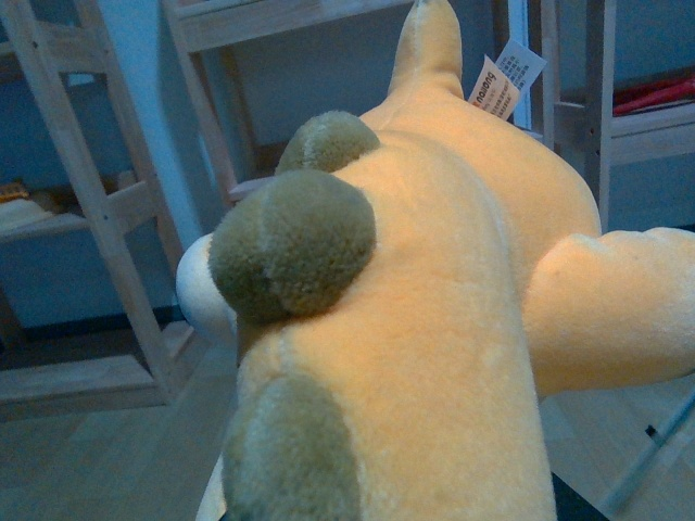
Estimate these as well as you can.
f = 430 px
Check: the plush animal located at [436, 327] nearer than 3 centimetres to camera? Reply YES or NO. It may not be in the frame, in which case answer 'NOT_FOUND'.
NO
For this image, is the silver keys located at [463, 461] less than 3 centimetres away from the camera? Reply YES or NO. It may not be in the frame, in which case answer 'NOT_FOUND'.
NOT_FOUND
